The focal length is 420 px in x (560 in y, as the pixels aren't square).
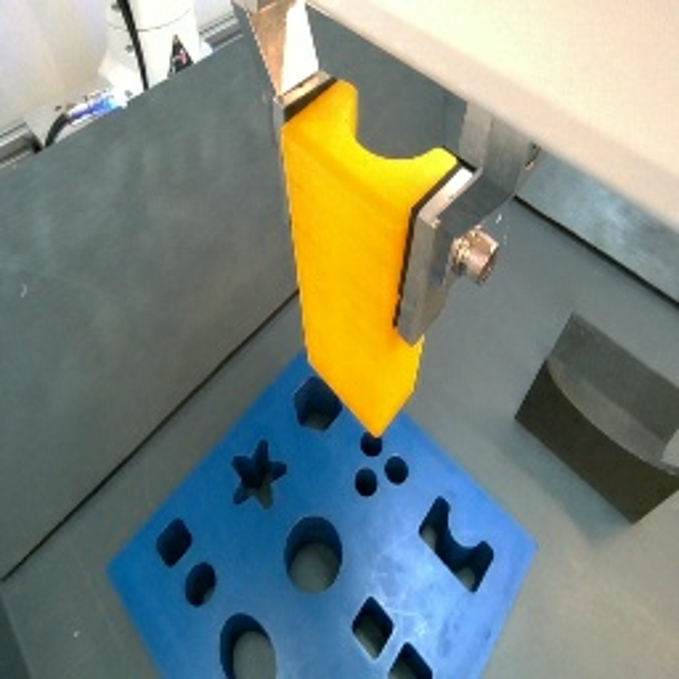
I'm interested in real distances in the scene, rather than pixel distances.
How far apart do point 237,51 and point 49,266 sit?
0.18 metres

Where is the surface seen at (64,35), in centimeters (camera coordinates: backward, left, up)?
(-53.2, 34.5, 29.8)

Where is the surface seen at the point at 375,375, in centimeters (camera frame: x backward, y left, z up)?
(-16.6, -1.7, -1.0)

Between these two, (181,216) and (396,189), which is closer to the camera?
(396,189)

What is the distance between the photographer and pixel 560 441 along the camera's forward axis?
0.38 metres

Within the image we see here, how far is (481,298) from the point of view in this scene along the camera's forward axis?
489 millimetres

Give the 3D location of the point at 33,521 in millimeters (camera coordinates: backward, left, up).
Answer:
(-342, 248, -111)

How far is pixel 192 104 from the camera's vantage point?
308 mm

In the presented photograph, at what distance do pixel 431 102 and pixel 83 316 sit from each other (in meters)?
0.46

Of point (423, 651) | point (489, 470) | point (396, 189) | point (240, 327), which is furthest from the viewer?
point (240, 327)

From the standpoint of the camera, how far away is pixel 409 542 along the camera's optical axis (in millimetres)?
311

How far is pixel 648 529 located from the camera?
0.36 m

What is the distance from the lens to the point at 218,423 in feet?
1.36

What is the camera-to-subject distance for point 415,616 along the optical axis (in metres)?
0.29

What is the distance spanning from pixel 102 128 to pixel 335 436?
240 mm

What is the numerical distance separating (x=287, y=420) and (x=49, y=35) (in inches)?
19.50

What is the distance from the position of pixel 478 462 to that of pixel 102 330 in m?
0.34

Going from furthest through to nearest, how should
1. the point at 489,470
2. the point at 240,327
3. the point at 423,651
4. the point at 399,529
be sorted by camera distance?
the point at 240,327
the point at 489,470
the point at 399,529
the point at 423,651

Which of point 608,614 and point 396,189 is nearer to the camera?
point 396,189

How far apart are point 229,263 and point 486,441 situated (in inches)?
11.10

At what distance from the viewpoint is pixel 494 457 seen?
1.298 ft

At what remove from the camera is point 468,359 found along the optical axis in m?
0.45

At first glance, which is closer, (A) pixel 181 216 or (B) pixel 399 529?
(B) pixel 399 529
